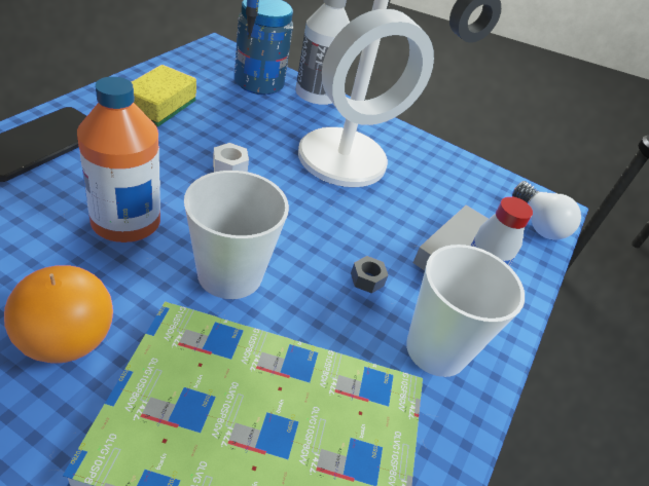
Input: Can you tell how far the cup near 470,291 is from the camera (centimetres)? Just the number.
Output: 50.2
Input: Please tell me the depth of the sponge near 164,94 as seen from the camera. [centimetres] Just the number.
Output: 68.3
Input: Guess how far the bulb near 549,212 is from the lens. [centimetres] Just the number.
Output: 63.9
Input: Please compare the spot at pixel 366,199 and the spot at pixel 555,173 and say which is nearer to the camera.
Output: spot at pixel 366,199
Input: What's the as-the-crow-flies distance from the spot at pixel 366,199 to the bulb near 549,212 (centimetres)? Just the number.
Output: 21.3
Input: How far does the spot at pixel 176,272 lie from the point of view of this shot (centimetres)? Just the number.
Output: 52.7
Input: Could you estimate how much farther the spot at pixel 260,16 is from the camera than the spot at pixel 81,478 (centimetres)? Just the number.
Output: 34.8
